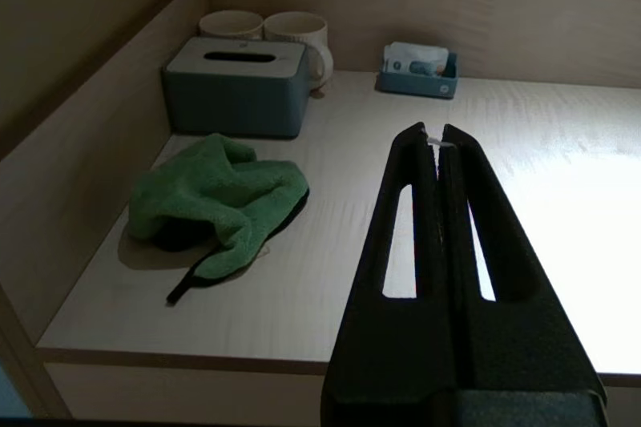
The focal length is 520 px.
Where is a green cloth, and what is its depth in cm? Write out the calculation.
Pixel: (230, 190)
Opposite edges: (159, 166), (269, 235)
Span in the image = √((269 - 159)² + (235 - 166)²) = 130 px
True span ≈ 12.0 cm
Distance from the camera = focal length × true span / span in the image = 520 × 12.0 / 130 = 48.0 cm
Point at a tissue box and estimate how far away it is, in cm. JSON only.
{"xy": [408, 84], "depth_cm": 77.8}
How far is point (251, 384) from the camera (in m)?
0.431
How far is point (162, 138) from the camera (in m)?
0.636
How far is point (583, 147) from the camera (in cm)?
70.1
